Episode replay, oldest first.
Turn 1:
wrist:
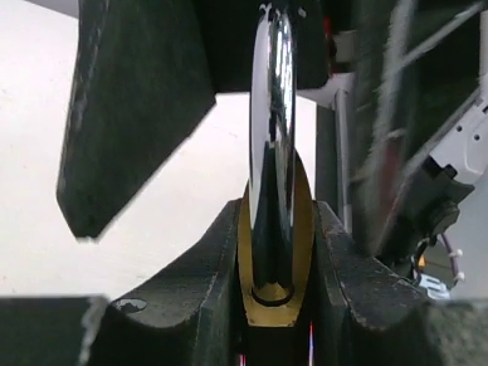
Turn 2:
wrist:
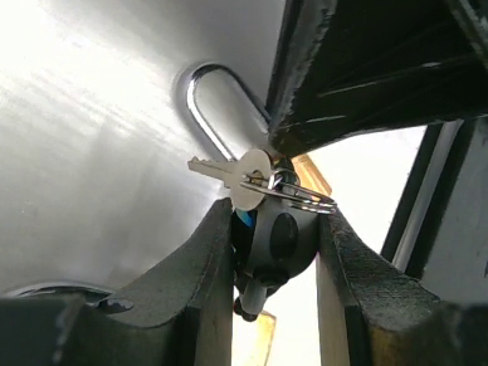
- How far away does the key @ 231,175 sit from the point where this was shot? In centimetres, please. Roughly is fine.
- 14 centimetres
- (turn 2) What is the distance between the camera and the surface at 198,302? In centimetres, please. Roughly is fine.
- 8 centimetres
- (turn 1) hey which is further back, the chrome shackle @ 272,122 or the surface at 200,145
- The surface at 200,145
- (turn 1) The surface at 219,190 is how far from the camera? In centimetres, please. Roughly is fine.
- 56 centimetres
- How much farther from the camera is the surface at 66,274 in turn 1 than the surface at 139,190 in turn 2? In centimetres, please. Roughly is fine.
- 28 centimetres
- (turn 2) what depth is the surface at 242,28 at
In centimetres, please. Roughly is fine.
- 17 centimetres
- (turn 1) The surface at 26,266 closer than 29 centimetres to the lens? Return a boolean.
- False
